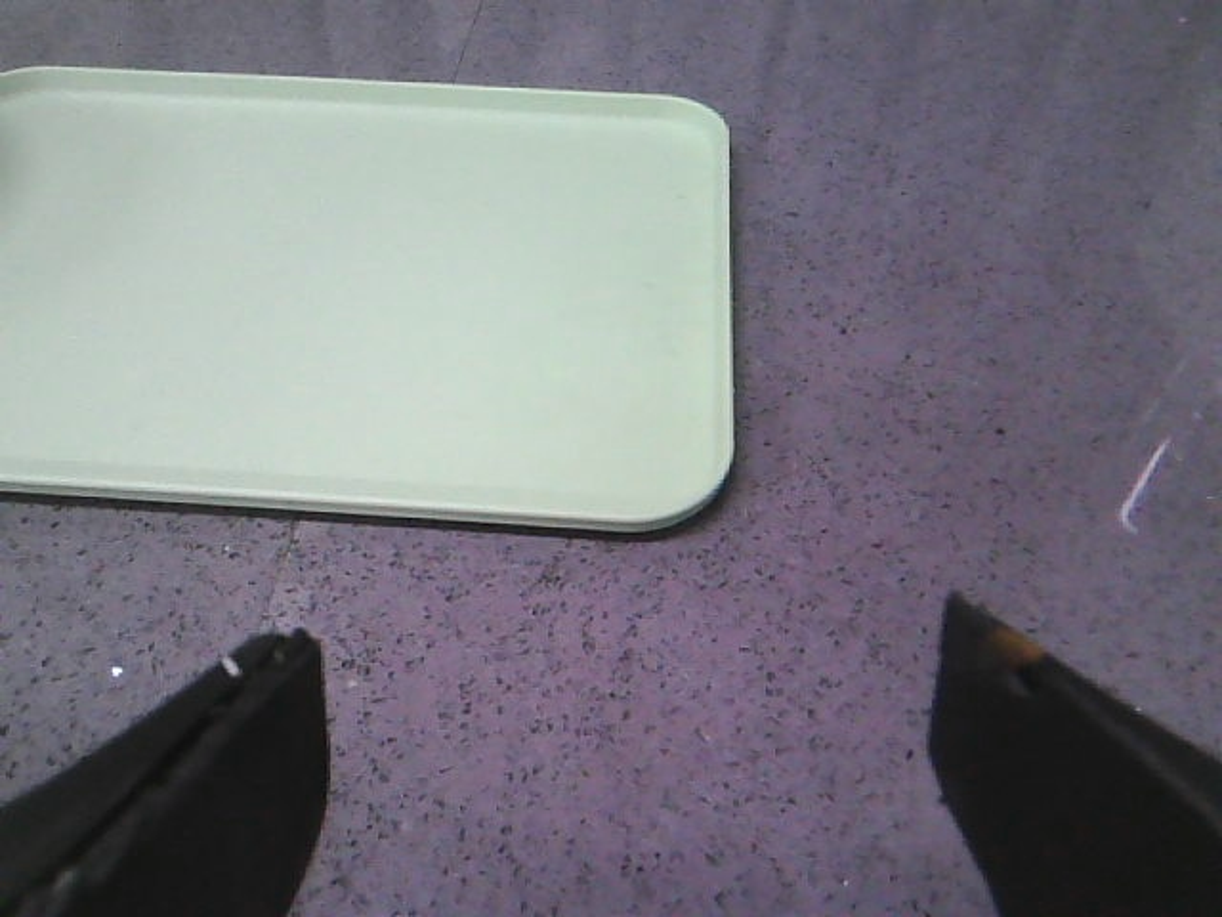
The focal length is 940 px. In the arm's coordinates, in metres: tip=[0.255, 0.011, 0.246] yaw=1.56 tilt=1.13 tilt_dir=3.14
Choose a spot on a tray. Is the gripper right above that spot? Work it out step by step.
Tray: pixel (291, 295)
Going straight down, the gripper lands: below the image
Gap right in the image ≈ -0.133 m
Gap up in the image ≈ 0.246 m
Image right, in the arm's axes = (cos(yaw), sin(yaw)) = (cos(1.56), sin(1.56)) = (0.011, 1.000)
Image up, in the arm's axes = (-sin(yaw), cos(yaw)) = (-1.000, 0.011)
Move = gap right × image right + gap up × image up = -0.133 × (0.011, 1.000) + 0.246 × (-1.000, 0.011) = (-0.247, -0.130) m
Target = tip + move = (0.255, 0.011) + (-0.247, -0.130) = (0.008, -0.119) m
Distance to move = √((-0.247)² + (-0.130)²) = 0.279 m
Lined up (within 0.02 m)? 0.279 ≥ 0.02, so no
